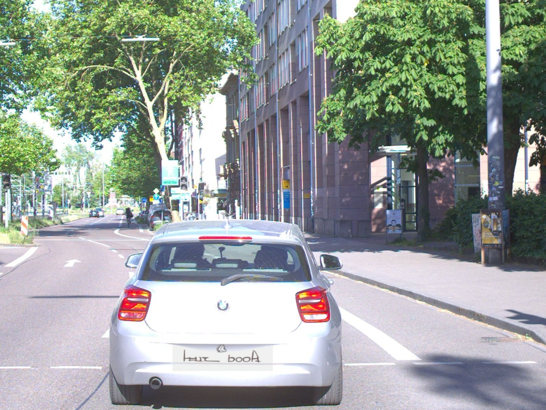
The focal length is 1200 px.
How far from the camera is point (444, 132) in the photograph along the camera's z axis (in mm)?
31424

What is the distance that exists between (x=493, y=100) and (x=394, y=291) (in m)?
8.45

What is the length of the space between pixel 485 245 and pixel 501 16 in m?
6.53

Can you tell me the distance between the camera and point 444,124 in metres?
30.7

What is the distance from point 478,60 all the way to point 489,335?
15848 millimetres

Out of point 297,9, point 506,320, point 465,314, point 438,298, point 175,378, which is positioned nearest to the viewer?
point 175,378

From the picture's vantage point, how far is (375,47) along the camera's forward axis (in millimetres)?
29981

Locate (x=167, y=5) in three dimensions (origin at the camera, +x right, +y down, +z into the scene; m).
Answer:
(-6.80, -12.82, 77.48)

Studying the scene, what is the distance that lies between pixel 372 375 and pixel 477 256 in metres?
20.8

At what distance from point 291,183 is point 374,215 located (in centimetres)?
2273

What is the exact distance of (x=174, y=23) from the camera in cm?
7240

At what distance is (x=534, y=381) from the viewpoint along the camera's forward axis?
11.0 m

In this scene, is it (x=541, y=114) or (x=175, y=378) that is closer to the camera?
(x=175, y=378)

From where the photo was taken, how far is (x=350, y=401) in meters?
8.77

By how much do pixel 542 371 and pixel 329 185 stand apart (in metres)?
48.0

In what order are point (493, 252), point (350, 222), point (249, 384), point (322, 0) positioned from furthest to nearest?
point (322, 0) → point (350, 222) → point (493, 252) → point (249, 384)

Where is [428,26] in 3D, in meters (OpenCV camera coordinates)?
(3.83, -4.36, 29.67)

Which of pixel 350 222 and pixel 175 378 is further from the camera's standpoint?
pixel 350 222

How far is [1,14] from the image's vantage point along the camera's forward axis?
2088 inches

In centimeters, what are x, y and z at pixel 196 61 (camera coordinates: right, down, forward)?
(-499, -935, 7877)

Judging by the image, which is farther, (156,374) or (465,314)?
(465,314)

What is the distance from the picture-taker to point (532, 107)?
1170 inches

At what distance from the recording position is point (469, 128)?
1284 inches
